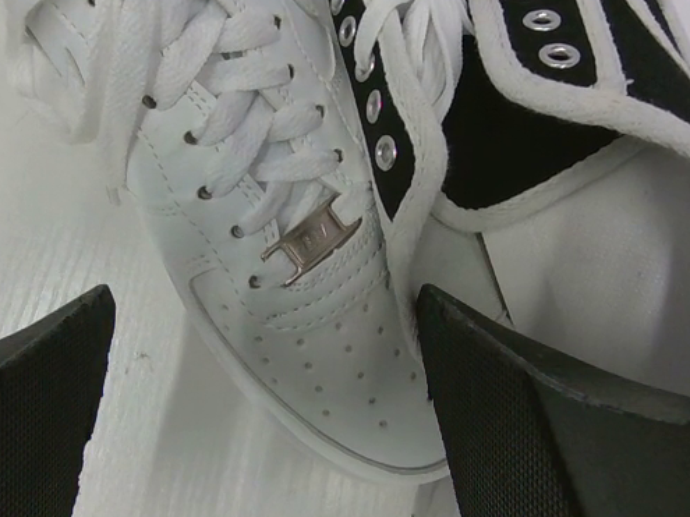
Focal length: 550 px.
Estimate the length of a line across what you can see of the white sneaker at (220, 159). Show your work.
Physical size ≈ 7.1 cm
Edge pixels: (144, 215), (342, 70)
Size in the image = √((342 - 144)² + (215 - 70)²) = 245 px
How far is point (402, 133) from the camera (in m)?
0.138
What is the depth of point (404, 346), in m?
0.151
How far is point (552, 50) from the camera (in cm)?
12.9
